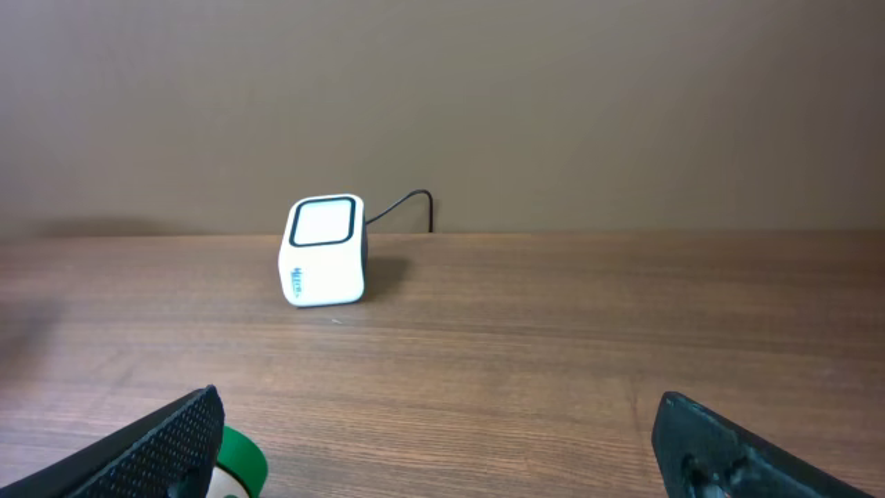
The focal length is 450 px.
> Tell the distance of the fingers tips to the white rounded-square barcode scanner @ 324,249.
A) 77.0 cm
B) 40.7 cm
B
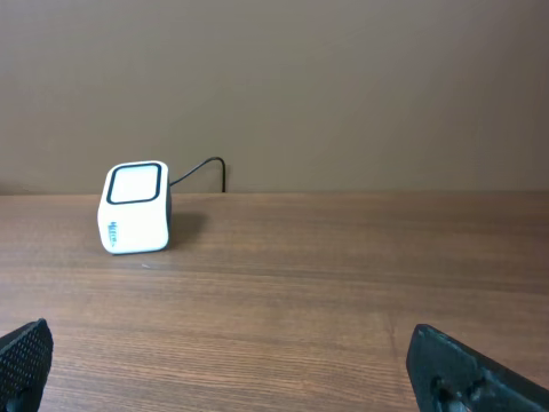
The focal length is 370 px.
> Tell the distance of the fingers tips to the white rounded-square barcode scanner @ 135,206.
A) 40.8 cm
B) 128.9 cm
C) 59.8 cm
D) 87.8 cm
A
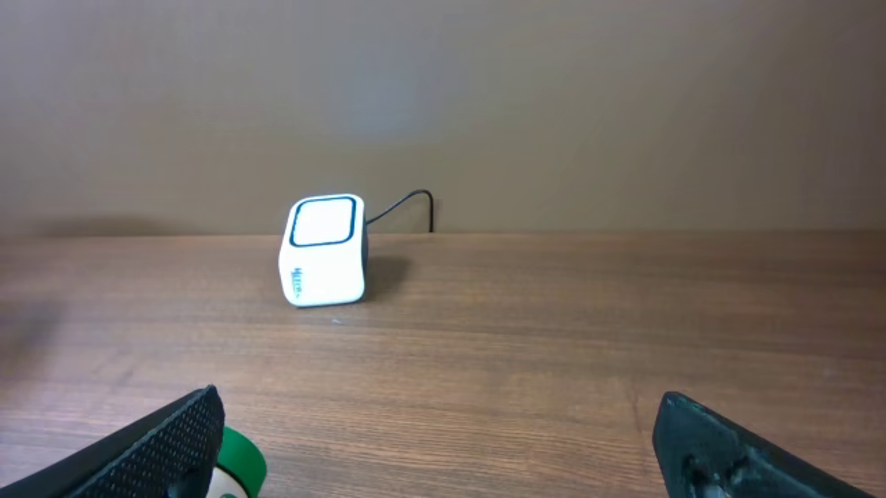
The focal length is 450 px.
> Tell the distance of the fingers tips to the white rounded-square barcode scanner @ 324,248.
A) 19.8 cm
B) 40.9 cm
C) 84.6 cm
B
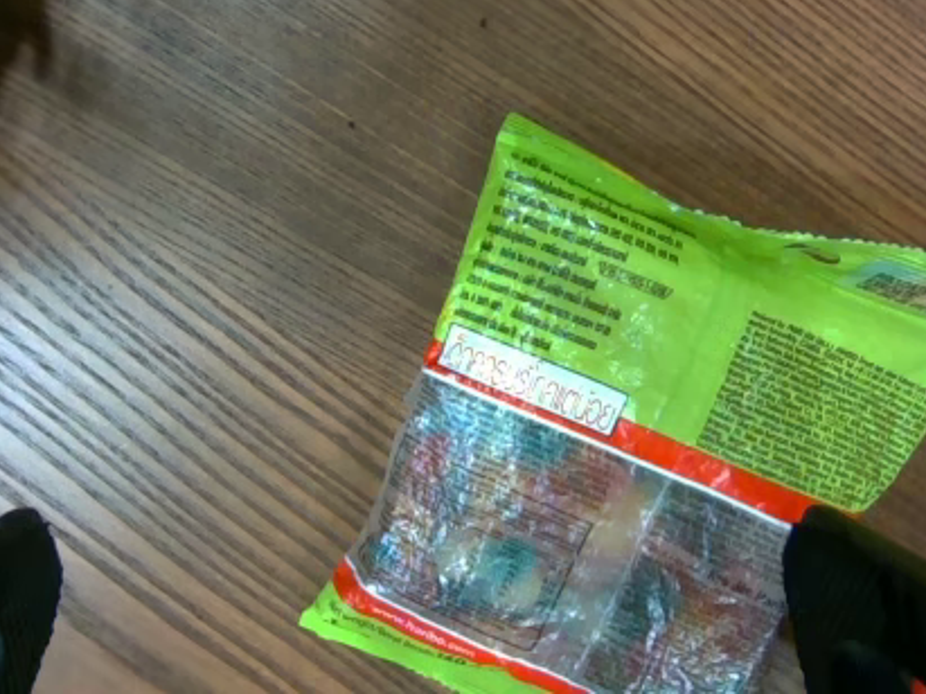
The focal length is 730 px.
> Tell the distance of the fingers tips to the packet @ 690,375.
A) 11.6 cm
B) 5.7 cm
A
